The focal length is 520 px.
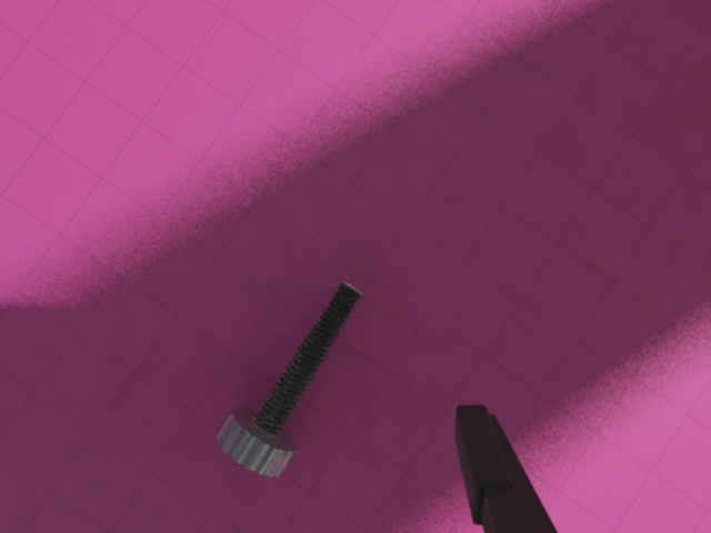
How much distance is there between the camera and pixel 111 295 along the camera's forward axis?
0.14m

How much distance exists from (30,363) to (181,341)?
0.130ft

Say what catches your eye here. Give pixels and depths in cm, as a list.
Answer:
- bolt (263,431): 12.5 cm

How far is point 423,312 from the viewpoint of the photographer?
0.14 metres

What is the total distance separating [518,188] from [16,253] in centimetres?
13.7

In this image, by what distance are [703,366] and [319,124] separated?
4.96 inches

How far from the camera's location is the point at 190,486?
137 mm

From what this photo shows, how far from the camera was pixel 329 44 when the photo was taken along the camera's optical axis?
14.3 centimetres

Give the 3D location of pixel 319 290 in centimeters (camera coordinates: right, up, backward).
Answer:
(-1.0, -0.6, -14.0)

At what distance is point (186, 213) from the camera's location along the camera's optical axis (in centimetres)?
14.0

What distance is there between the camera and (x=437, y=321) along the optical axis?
141 millimetres

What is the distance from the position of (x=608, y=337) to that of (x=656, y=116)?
64 millimetres

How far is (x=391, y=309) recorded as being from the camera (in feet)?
0.46

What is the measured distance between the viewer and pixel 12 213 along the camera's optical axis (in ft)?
0.45

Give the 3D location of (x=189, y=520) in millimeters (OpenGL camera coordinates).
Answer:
(-44, -67, -136)
